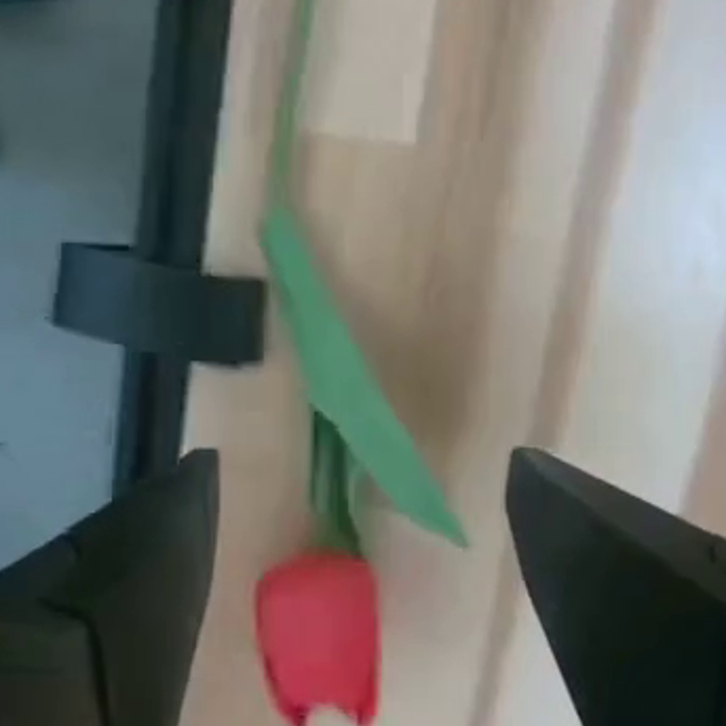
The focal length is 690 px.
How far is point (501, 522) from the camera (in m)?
0.19
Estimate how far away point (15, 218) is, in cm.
20.3
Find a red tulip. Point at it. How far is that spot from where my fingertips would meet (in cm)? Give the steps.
Where the fingertips would meet: pixel (366, 473), depth ≈ 10.9 cm
Red tulip: pixel (319, 627), depth ≈ 17.8 cm
Forward = object depth - fingertip depth = 17.8 - 10.9 = 6.9 cm
Right of the fingertips ≈ -0.5 cm
Down from the fingertips ≈ 5.2 cm
Straight-line distance = √(forward² + right² + down²) = √(6.9² + (-0.5)² + 5.2²) = 8.7 cm
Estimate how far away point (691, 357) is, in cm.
17.8
